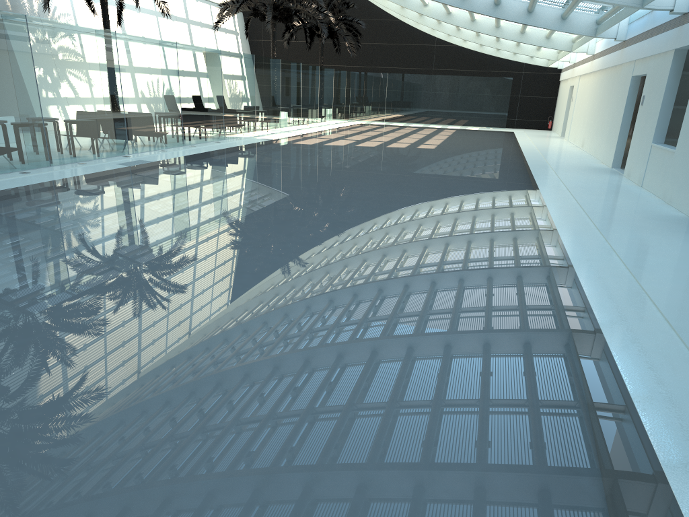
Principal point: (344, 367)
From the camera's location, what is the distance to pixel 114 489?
2650mm

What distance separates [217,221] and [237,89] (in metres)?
14.0

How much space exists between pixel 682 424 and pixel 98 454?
319cm

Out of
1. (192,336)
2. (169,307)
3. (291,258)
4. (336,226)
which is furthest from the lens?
(336,226)

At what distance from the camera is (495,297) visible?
5422mm

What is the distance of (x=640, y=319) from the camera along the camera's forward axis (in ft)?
16.3

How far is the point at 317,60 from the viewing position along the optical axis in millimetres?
35736

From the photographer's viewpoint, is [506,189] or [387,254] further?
[506,189]

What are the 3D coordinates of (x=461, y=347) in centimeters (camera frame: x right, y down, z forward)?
(86, -15, 430)

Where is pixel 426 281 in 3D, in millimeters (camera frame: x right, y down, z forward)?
(808, -856, 5800)

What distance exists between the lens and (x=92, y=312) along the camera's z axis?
466 centimetres

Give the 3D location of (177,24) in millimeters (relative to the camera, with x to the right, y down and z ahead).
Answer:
(-8041, -16495, 28213)

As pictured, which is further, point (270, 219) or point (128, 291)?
point (270, 219)

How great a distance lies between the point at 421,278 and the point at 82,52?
1062 cm

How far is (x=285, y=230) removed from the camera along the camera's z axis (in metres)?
7.61

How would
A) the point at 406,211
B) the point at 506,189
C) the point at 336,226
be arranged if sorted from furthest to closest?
the point at 506,189, the point at 406,211, the point at 336,226

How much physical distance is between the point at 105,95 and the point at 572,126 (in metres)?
20.0

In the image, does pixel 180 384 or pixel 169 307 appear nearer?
pixel 180 384

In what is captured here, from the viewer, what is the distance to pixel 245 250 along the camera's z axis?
662 centimetres

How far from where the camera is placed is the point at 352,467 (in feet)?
9.44

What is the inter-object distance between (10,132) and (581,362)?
11063 mm

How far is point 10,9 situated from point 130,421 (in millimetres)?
21375

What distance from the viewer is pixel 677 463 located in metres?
3.01
